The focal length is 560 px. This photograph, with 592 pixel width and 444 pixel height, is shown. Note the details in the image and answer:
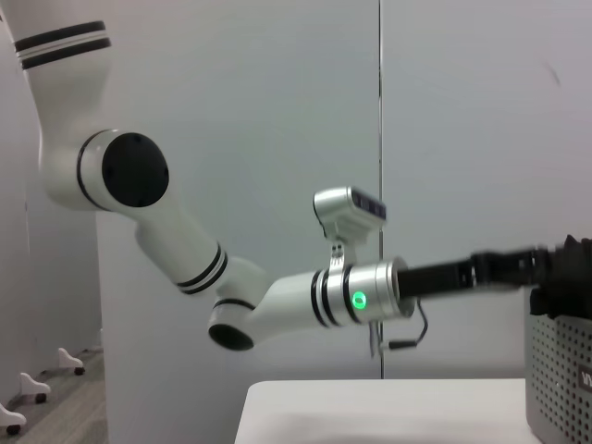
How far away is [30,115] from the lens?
2.723 metres

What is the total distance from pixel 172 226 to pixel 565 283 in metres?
0.348

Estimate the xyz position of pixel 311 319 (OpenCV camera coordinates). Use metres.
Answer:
(0.009, 0.092, 0.532)

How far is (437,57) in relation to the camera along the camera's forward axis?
2.536ft

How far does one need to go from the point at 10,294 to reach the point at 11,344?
245 millimetres

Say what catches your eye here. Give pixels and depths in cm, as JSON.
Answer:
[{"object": "box", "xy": [559, 379], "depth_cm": 53.8}, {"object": "pale wall", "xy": [231, 92], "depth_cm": 79.0}]

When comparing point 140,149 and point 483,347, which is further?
point 483,347

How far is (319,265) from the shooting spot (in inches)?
32.12

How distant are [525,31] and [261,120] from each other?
0.379m

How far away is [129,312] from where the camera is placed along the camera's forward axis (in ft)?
2.681

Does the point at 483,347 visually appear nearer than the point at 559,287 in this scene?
No

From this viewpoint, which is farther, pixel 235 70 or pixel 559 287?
pixel 235 70

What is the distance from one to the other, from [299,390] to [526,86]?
0.520 meters

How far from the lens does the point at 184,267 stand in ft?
1.700

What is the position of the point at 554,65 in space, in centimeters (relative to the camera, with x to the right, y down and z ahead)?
(34.3, -21.5, 77.0)

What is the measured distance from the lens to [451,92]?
0.779m

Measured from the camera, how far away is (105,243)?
80.7 centimetres

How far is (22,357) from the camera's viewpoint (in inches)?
111.27
